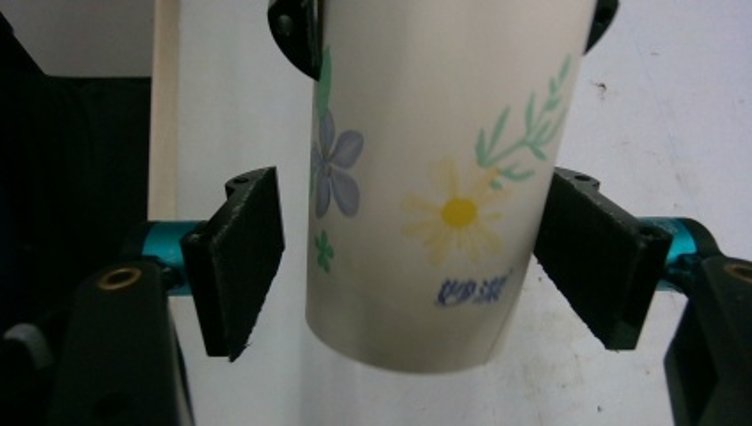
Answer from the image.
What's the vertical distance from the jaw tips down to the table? Around 84 mm
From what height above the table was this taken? Around 191 mm
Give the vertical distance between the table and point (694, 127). Around 0 mm
